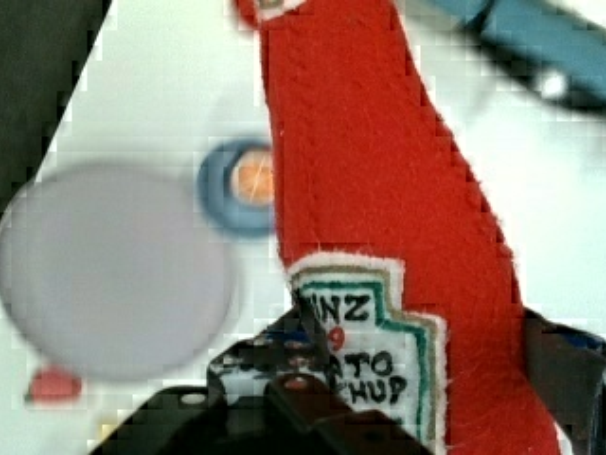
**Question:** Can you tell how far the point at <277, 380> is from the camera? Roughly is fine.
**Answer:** 11cm.

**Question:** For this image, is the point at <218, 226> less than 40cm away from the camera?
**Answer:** No.

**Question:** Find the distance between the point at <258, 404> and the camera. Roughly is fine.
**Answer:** 11cm.

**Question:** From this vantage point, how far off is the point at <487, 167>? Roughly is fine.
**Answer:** 58cm.

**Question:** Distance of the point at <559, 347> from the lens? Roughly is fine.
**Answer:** 14cm.

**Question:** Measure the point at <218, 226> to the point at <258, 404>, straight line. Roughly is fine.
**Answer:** 45cm.

